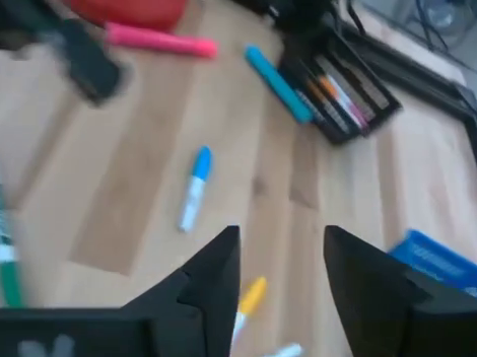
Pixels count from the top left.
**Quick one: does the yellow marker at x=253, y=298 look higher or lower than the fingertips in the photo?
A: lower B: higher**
A: lower

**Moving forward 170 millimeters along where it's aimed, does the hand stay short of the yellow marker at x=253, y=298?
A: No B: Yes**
A: No

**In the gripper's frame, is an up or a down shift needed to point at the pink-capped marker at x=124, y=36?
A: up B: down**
A: up

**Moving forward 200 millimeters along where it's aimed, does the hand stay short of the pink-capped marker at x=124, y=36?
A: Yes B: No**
A: Yes

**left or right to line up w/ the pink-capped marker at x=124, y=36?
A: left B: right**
A: left

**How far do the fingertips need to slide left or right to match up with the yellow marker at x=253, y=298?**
Left by 9 millimeters

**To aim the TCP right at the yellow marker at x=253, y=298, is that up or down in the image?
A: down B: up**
A: down

